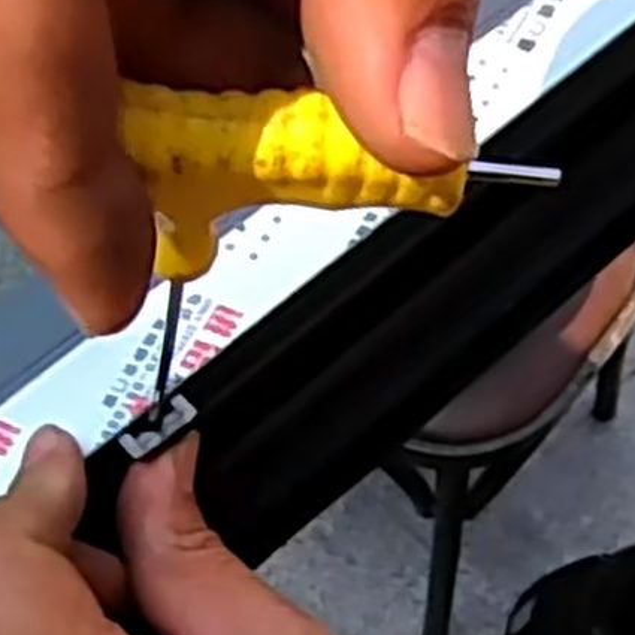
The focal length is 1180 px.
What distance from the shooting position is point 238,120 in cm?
15.8

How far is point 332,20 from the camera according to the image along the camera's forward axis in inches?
5.64

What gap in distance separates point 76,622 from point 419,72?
0.129m

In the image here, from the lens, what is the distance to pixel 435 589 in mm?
1436

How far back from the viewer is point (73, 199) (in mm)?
141

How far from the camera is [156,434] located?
27.9 cm

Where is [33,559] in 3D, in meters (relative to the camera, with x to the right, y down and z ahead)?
(-0.055, 0.046, 0.223)

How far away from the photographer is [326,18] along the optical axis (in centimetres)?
14.4

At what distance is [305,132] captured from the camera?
0.157 metres

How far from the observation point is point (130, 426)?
0.913 ft

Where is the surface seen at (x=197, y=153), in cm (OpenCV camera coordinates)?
(-1.5, -2.1, 15.7)

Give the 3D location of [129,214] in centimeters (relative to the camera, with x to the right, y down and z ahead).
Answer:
(-2.3, -1.2, 14.7)

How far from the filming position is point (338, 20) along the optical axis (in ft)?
0.469
